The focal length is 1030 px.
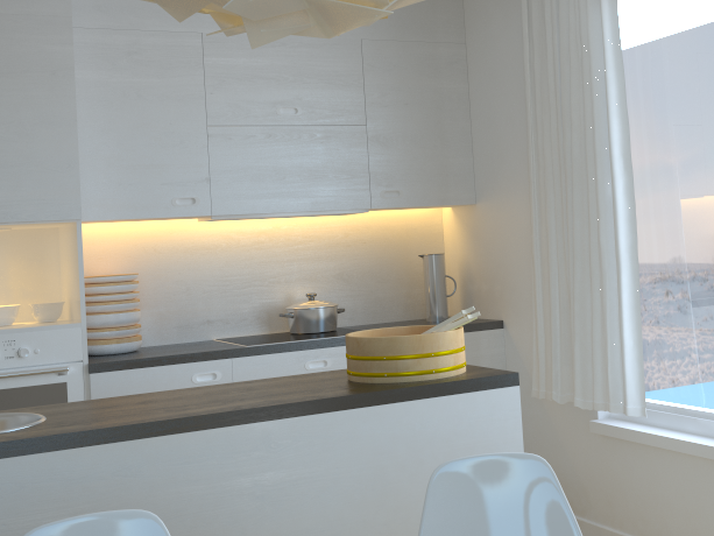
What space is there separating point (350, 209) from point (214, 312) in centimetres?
85

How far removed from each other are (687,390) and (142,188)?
251 centimetres

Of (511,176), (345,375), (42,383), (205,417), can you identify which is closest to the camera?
(205,417)

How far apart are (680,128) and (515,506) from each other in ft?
7.50

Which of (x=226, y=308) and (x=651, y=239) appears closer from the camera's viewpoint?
(x=651, y=239)

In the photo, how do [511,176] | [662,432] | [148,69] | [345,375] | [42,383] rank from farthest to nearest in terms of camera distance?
[511,176] > [148,69] > [42,383] > [662,432] > [345,375]

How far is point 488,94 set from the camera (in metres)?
5.17

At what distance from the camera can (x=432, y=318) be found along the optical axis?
5436 millimetres

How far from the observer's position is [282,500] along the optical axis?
284 cm

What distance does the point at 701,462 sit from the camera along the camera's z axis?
390 centimetres

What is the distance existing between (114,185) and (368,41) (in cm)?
144

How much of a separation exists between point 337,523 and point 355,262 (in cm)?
272

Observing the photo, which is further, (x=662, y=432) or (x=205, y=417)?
(x=662, y=432)

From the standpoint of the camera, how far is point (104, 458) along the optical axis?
2.66 m

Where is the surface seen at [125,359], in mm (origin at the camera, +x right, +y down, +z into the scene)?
(-975, 382, 4505)

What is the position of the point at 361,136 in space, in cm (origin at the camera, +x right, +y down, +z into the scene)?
(2, -65, 511)

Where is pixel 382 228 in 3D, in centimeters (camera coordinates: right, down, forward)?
(14, -21, 558)

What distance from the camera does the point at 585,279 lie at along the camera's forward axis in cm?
433

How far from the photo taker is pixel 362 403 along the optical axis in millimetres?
2931

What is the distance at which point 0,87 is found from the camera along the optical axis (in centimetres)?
428

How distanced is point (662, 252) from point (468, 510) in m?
2.28

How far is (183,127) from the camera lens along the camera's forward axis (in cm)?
477

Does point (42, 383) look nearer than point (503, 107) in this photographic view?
Yes
